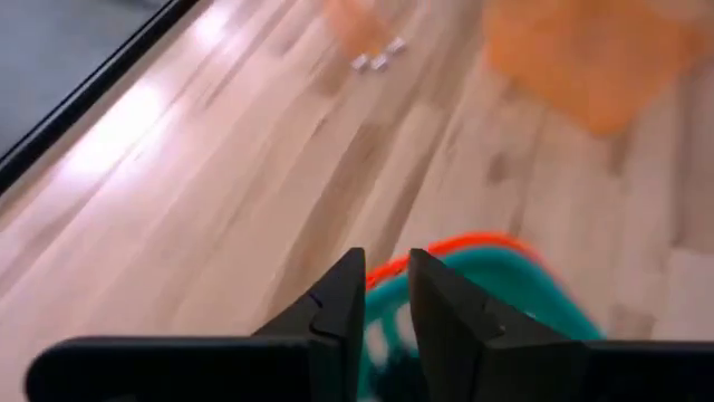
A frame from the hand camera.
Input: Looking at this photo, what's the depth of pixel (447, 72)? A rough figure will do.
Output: 436 mm
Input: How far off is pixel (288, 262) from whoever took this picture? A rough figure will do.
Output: 328 mm
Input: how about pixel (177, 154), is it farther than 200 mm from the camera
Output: yes
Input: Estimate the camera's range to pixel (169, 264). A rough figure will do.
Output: 333 mm
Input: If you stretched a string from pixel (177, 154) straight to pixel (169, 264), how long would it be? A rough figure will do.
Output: 127 mm
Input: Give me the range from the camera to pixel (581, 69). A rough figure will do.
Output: 345 mm
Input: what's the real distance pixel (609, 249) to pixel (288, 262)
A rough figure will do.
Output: 289 mm
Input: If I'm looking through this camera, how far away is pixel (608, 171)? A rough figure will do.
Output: 359 mm
